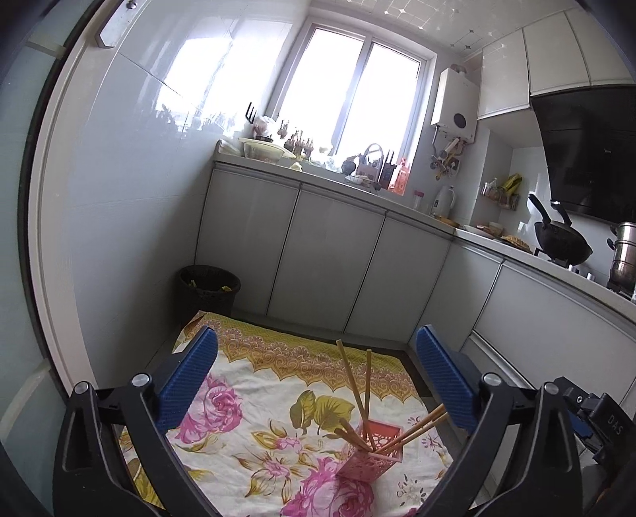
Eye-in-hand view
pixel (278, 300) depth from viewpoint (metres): 1.14
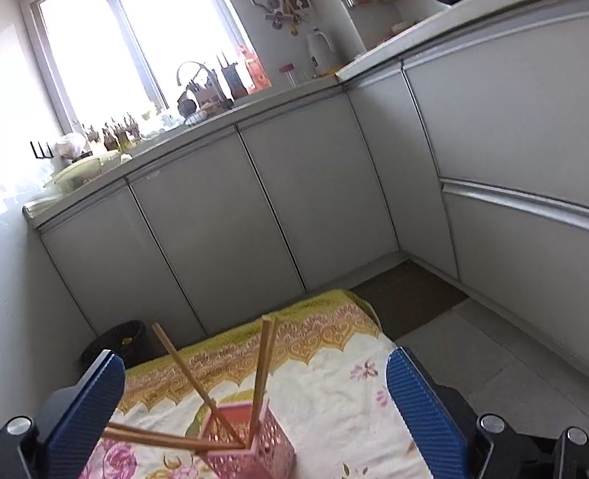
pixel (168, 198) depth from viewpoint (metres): 1.06
